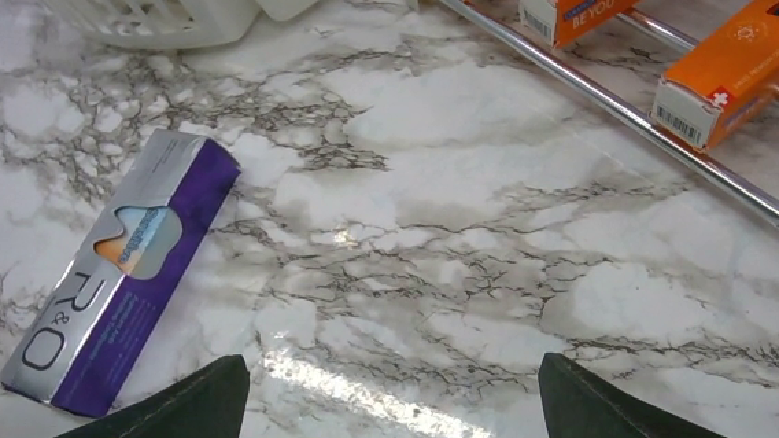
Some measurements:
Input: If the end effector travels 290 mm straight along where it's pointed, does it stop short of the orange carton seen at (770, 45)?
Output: No.
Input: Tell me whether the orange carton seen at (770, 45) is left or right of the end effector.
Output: Right.
